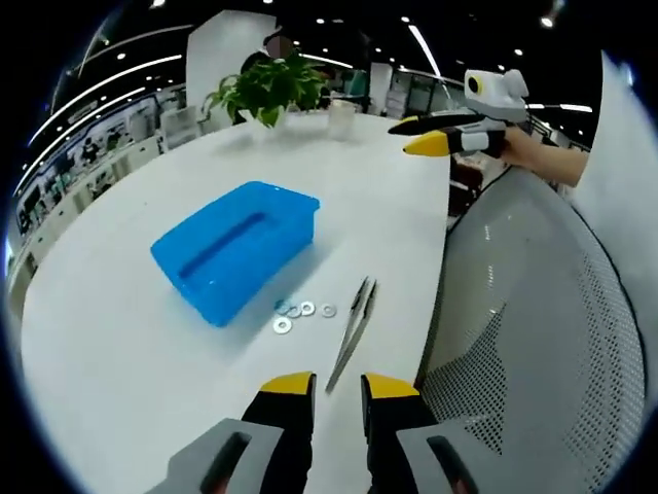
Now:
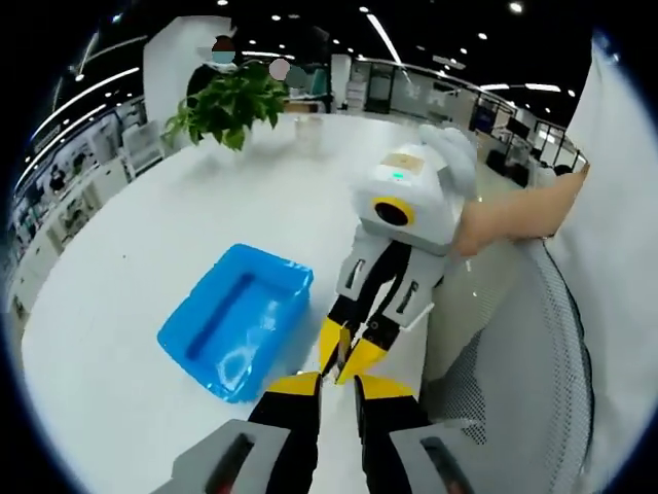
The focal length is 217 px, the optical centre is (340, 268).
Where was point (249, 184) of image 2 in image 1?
[278, 156]
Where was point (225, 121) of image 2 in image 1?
[263, 99]
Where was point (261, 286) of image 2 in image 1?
[269, 222]
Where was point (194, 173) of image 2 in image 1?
[228, 147]
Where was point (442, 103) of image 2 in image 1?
hidden
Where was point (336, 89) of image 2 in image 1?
[376, 95]
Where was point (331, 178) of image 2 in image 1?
[358, 158]
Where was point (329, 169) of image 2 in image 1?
[358, 151]
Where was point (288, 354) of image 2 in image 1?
[279, 286]
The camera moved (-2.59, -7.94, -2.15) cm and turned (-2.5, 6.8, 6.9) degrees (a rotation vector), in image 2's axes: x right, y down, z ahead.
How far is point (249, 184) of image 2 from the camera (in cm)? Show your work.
Same point in image 1: (278, 156)
Lens distortion: too large to triangulate
Depth ≈ 48.2 cm
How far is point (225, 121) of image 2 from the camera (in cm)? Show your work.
Same point in image 1: (263, 99)
Lens distortion: too large to triangulate
Depth ≈ 42.8 cm
